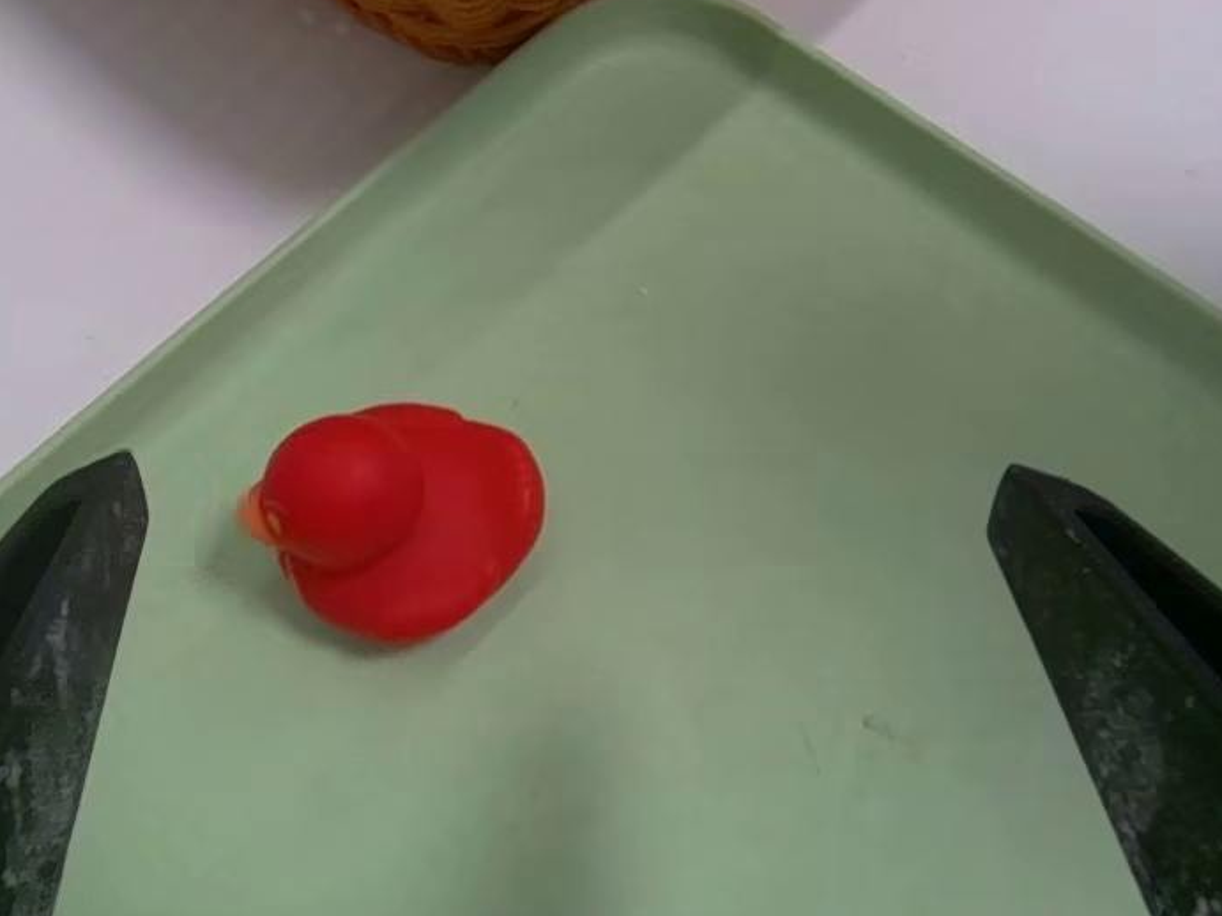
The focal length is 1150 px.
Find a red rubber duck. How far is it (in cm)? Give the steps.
Pixel: (395, 503)
Opposite edges: (304, 601), (483, 422)
Size in the image = √((483 - 304)² + (601 - 422)²) = 253 px
True size ≈ 4.6 cm
Distance = focal length × true size / size in the image = 1150 × 4.6 / 253 = 20.9 cm
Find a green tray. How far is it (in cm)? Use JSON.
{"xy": [646, 862], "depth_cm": 20.3}
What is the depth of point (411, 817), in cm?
20.9
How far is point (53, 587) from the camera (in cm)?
9.9
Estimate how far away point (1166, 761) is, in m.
0.09
